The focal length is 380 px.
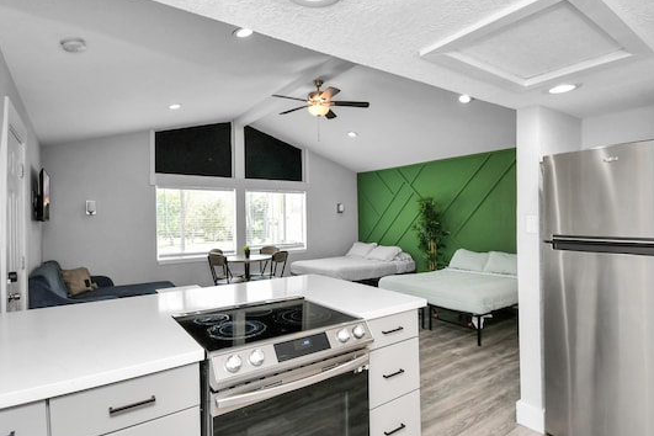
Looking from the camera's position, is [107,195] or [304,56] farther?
[107,195]

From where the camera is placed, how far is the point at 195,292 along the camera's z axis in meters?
2.40

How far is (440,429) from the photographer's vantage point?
8.30ft

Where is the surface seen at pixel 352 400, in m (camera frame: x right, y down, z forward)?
(0.13, 0.88, 1.85)

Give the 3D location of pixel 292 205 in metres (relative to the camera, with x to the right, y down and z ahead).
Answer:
(-0.71, -0.27, 8.01)

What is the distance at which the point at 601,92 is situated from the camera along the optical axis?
2.30 m

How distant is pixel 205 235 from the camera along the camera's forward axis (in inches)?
273

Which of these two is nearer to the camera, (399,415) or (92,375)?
(92,375)

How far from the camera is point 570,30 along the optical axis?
5.17 feet

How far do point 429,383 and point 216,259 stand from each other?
12.6 ft

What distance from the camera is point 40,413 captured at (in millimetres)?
1145

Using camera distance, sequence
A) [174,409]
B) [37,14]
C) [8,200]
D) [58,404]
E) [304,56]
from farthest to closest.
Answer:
[304,56]
[8,200]
[37,14]
[174,409]
[58,404]

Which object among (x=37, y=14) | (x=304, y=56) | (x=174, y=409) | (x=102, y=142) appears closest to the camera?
(x=174, y=409)

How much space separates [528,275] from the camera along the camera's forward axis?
2599mm

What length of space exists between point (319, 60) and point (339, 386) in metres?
3.54

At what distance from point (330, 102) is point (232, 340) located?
11.6ft

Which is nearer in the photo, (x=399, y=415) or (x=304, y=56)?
(x=399, y=415)

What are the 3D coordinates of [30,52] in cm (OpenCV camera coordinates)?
(-187, -105, 245)

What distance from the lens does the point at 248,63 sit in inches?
151

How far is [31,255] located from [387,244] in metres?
5.90

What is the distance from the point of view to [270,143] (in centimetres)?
761

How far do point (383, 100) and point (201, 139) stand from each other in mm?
3386

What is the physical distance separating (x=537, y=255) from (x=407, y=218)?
4924 mm
